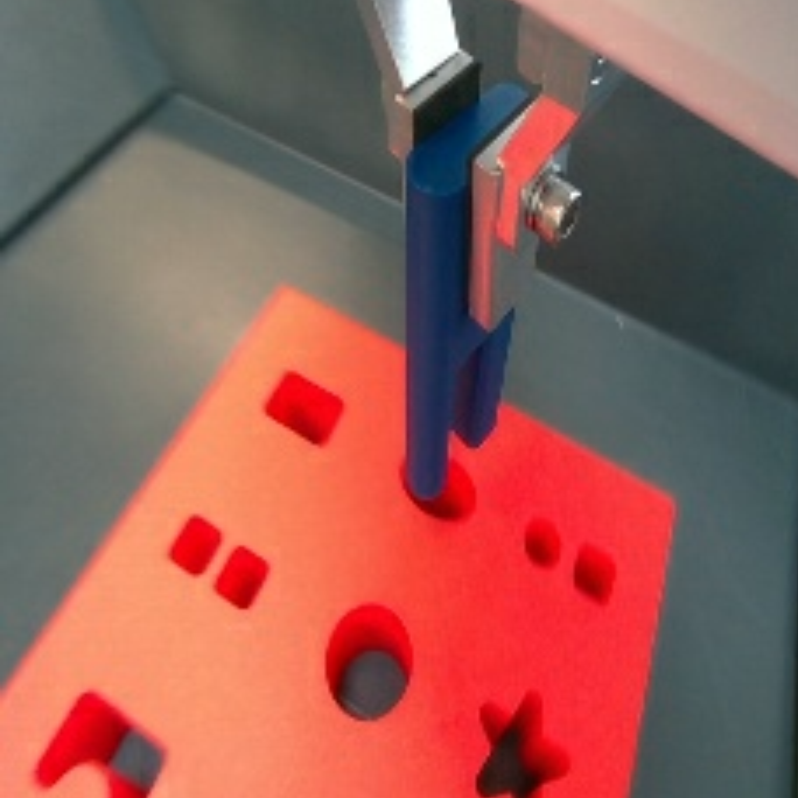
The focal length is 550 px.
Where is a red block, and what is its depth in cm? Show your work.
Position in the image: (222, 624)
Opposite edges: (96, 558), (666, 558)
Size in pixels = 666 - 96 = 570 px
Real size ~ 25.6 cm
Distance = focal length * real size / size in pixels = 550 * 25.6 / 570 = 24.7 cm
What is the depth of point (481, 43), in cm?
35.3
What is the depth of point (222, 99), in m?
0.450
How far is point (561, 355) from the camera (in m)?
0.372
